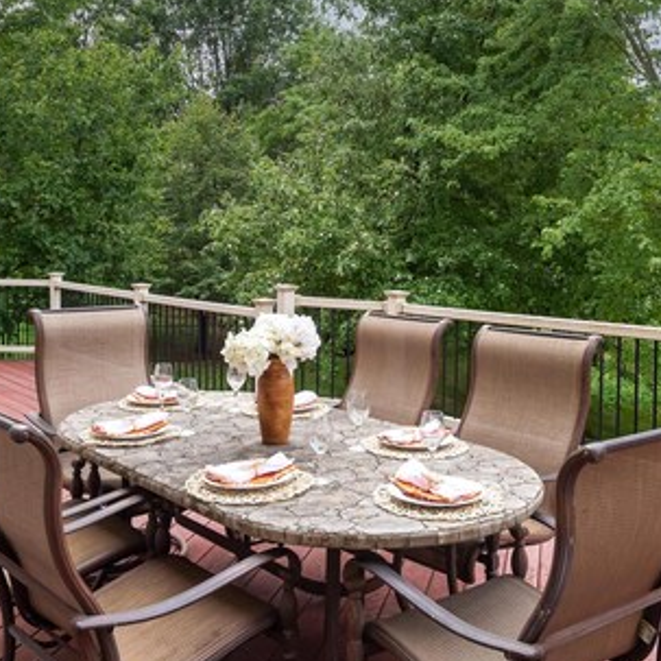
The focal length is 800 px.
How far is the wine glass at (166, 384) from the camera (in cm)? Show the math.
Edges: (159, 362), (169, 407)
Actual size ≈ 19.1 cm
Apparent size = √((169 - 159)² + (407 - 362)²) = 46 px
Distance = focal length · actual size / apparent size = 800 · 19.1 / 46 = 332.2 cm
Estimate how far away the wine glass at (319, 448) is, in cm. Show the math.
Edges: (321, 410), (321, 486)
Actual size ≈ 26.9 cm
Apparent size = 486 - 410 = 76 px
Distance = focal length · actual size / apparent size = 800 · 26.9 / 76 = 283.2 cm
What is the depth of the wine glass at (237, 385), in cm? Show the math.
Edges: (236, 368), (236, 408)
Actual size ≈ 14.6 cm
Apparent size = 408 - 368 = 40 px
Distance = focal length · actual size / apparent size = 800 · 14.6 / 40 = 292.0 cm
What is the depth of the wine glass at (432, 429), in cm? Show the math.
Edges: (425, 411), (438, 452)
Actual size ≈ 14.5 cm
Apparent size = √((438 - 425)² + (452 - 411)²) = 43 px
Distance = focal length · actual size / apparent size = 800 · 14.5 / 43 = 269.8 cm
